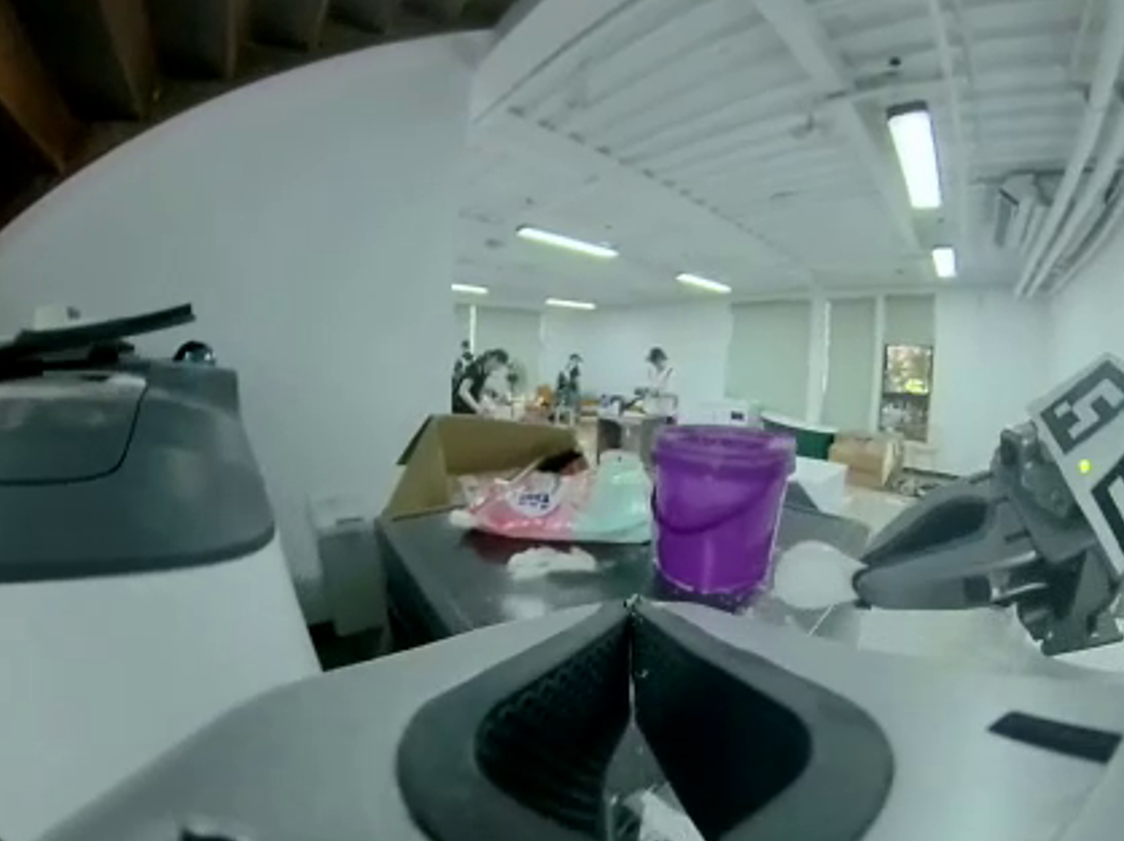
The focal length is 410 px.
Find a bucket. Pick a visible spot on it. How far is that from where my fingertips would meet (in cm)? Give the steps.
Where the fingertips would meet: at (643, 587), depth: about 11.0 cm
Bucket: at (713, 509), depth: about 40.1 cm
Forward = object depth - fingertip depth = 40.1 - 11.0 = 29.1 cm
Right of the fingertips: about 9.2 cm
Down from the fingertips: about 5.8 cm
Straight-line distance = sqrt(forward^2 + right^2 + down^2) = sqrt(29.1^2 + 9.2^2 + 5.8^2) = 31.1 cm
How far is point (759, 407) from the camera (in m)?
5.76
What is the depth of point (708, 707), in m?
0.07
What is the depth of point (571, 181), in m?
3.08
